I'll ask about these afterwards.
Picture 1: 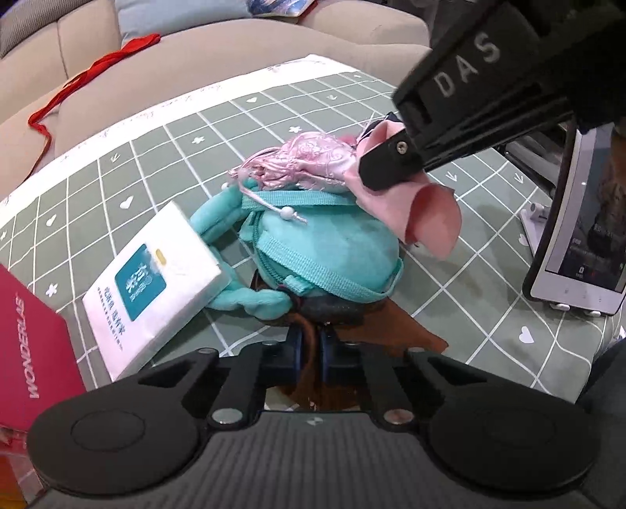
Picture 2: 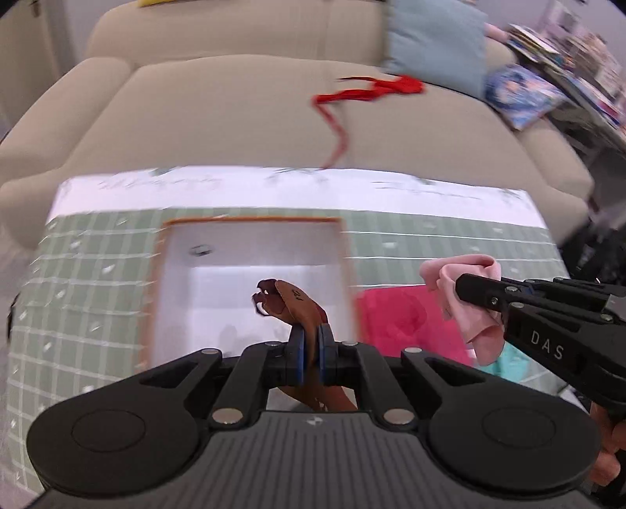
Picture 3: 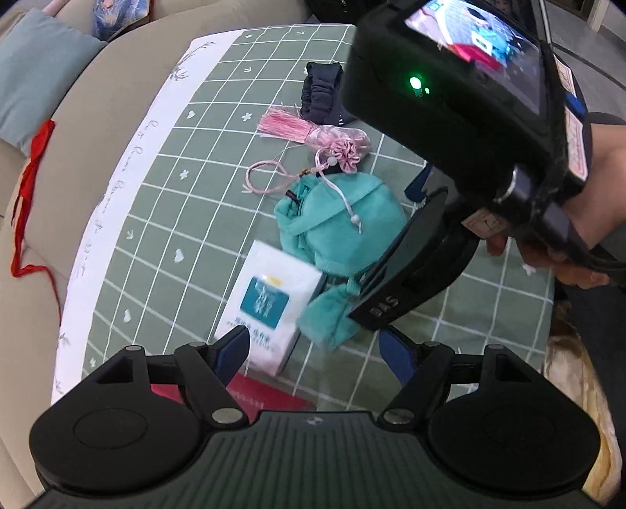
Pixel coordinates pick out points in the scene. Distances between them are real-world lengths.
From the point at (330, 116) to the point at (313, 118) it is eighteen millimetres.
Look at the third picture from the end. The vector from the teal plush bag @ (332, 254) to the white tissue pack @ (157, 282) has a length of ninety-eight millimetres.
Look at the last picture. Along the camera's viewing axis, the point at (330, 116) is two hundred seventy-three millimetres out.
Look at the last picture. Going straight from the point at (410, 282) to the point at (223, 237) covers two hundred eleven millimetres.
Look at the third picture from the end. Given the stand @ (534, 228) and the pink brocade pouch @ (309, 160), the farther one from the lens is the stand.
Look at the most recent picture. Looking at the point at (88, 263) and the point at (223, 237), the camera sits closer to the point at (223, 237).
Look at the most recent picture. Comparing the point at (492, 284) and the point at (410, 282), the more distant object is the point at (492, 284).
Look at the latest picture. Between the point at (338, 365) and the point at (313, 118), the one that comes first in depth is the point at (338, 365).
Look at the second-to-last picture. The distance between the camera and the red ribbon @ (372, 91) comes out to six hundred eighty-seven millimetres.
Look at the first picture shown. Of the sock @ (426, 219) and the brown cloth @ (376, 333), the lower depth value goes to the sock.
